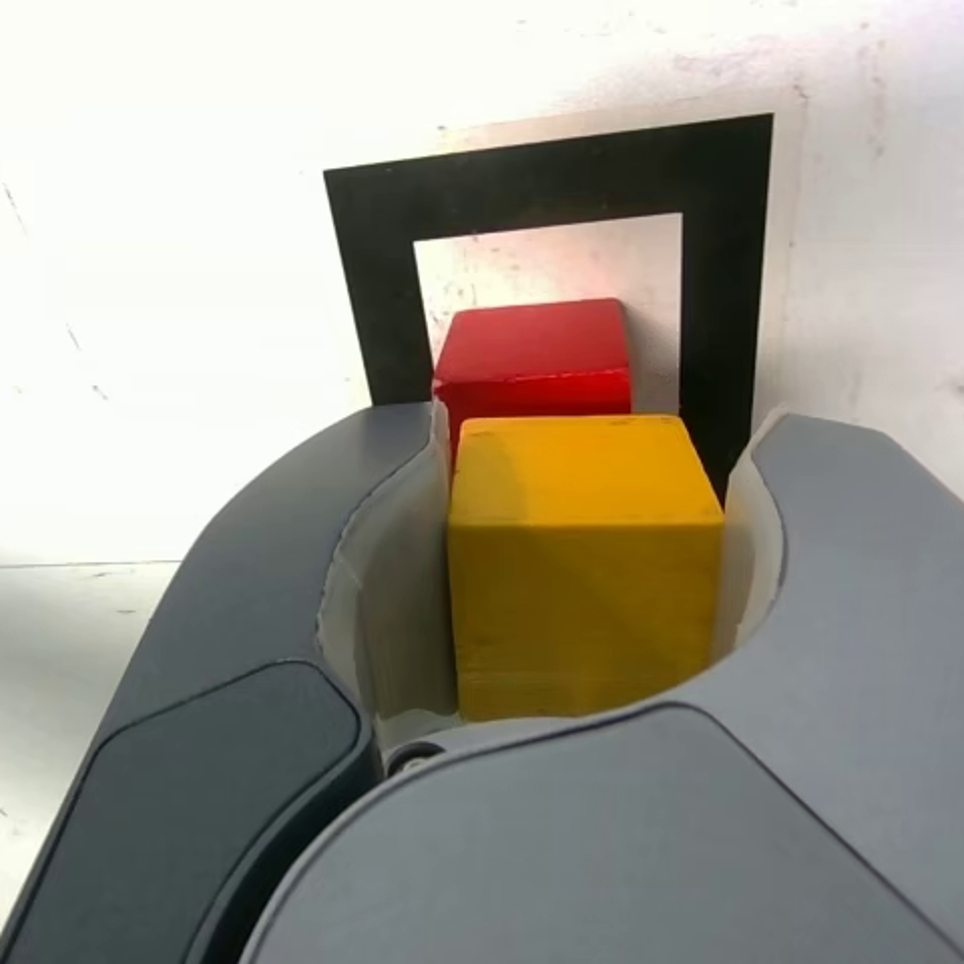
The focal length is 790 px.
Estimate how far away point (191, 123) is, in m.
0.176
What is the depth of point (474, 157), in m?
0.173
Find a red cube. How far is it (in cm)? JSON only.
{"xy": [529, 360], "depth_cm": 16.4}
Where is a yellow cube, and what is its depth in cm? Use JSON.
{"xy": [583, 521], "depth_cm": 11.0}
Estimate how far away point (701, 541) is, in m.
0.108
